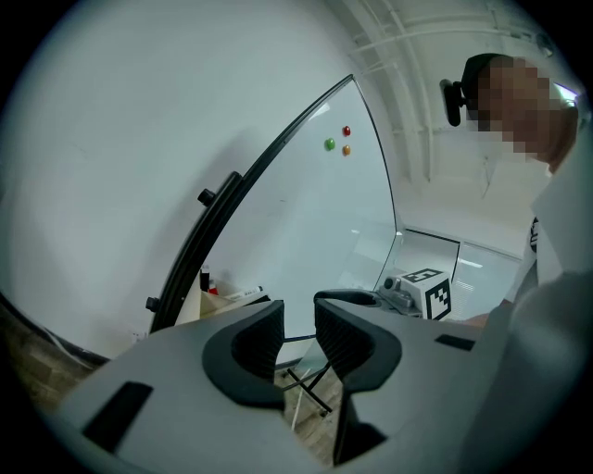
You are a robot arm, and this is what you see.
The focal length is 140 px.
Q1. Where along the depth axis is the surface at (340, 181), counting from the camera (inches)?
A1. 14.9in.

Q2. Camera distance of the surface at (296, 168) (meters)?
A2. 0.274m.

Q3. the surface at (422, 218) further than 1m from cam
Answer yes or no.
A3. Yes.

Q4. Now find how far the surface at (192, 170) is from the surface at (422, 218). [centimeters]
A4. 270.5cm.

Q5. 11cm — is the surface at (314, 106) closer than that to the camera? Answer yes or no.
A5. No.

